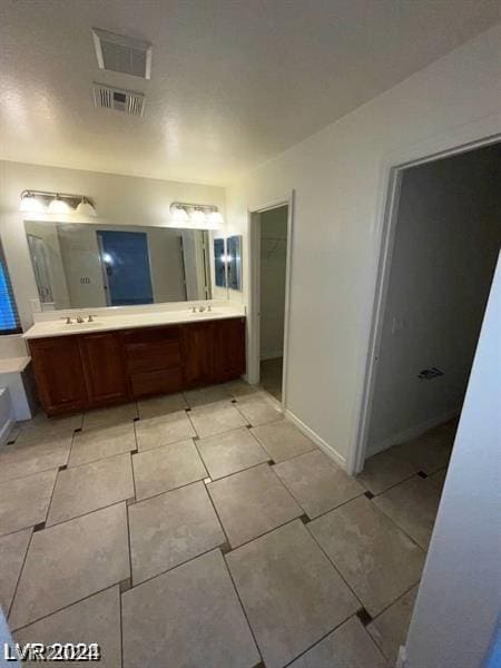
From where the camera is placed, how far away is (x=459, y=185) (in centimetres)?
195

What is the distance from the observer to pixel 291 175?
7.54 feet

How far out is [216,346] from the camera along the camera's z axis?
3.29m

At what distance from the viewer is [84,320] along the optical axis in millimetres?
3025

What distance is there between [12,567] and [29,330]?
1973 mm

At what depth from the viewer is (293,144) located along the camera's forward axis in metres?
2.20

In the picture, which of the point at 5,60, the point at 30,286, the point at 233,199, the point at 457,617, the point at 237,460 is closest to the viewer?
the point at 457,617

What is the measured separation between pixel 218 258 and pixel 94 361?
195 cm

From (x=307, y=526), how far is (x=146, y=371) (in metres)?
2.12

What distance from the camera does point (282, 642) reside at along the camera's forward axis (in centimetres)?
116

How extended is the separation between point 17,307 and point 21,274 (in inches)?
13.5

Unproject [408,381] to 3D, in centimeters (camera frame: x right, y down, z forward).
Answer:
(132, 40, 228)

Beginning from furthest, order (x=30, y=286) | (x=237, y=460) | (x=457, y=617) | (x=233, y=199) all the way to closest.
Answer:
(x=233, y=199)
(x=30, y=286)
(x=237, y=460)
(x=457, y=617)

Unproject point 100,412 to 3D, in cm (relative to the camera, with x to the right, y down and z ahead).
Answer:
(-158, 83, 286)

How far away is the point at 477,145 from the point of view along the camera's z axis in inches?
46.6

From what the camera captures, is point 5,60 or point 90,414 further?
point 90,414

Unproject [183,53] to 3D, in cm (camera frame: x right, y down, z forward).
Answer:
(-30, -126, 123)

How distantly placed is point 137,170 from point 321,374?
281 centimetres

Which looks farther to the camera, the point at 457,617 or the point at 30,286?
the point at 30,286

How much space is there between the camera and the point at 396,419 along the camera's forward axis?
7.68 feet

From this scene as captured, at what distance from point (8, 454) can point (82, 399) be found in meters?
0.68

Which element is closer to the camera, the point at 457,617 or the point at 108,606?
the point at 457,617

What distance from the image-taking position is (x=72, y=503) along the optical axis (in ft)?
5.93
